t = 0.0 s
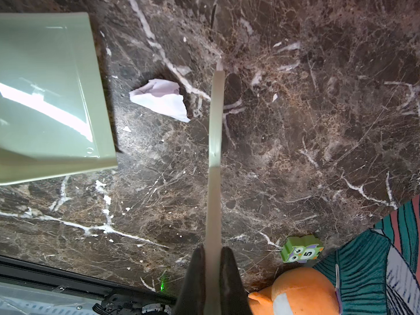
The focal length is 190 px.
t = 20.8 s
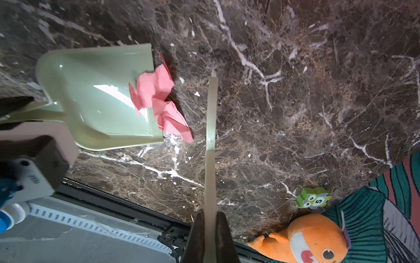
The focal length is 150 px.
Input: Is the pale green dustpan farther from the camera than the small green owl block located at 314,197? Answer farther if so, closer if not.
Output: closer
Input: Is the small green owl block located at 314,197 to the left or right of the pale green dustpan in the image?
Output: right
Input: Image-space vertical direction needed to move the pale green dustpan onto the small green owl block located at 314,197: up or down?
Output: down
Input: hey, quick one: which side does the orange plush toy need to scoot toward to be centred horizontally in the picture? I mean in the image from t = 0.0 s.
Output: left
